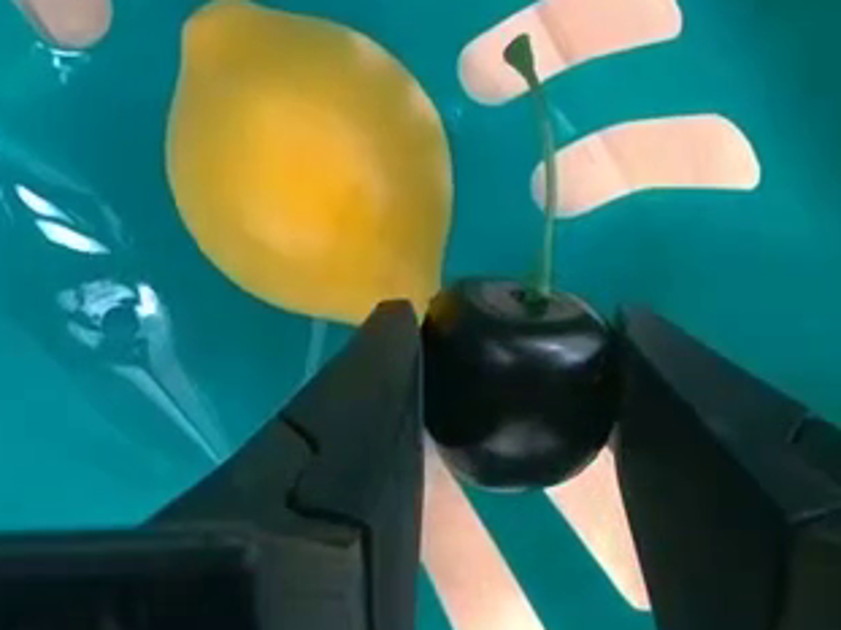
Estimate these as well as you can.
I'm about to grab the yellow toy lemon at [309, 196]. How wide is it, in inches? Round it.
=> 2 inches
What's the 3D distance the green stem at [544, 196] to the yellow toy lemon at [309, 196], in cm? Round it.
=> 4 centimetres
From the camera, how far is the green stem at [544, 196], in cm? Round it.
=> 17 centimetres
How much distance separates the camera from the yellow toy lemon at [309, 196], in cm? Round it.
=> 16 centimetres
